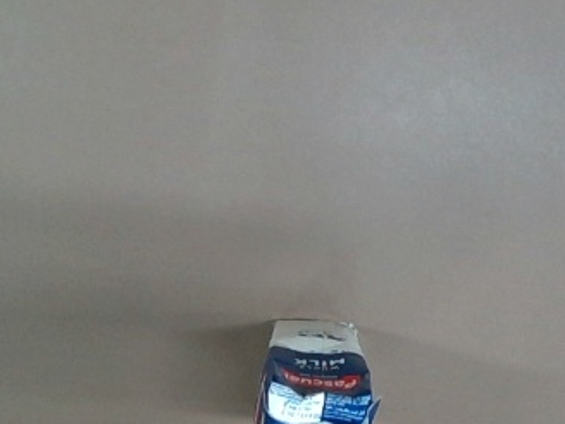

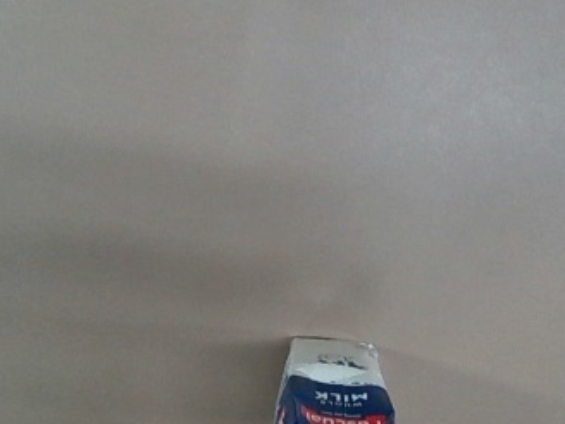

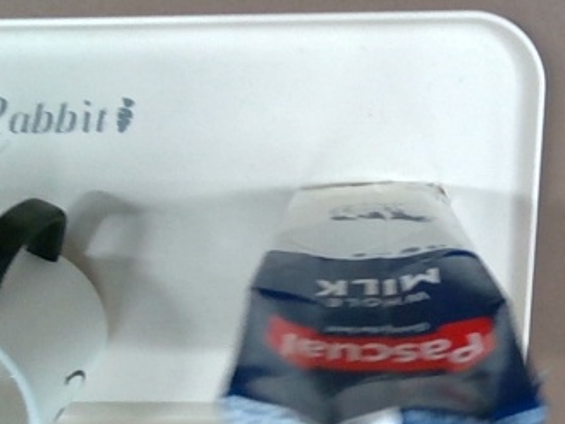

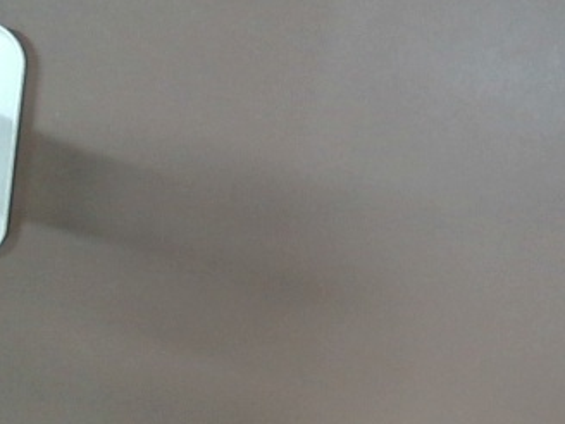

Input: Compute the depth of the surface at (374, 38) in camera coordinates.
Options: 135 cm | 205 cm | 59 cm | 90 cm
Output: 59 cm
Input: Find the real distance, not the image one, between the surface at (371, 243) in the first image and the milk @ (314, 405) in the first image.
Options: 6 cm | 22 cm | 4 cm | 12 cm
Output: 22 cm
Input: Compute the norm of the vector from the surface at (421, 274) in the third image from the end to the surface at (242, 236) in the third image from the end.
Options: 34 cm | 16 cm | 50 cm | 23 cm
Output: 16 cm
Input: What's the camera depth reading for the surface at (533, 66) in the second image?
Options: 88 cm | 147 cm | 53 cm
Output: 53 cm
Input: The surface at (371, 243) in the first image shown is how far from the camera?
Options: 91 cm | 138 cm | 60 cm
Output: 60 cm
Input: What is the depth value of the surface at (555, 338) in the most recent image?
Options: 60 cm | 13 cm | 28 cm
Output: 60 cm
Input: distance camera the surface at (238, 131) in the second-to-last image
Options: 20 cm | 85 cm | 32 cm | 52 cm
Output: 32 cm
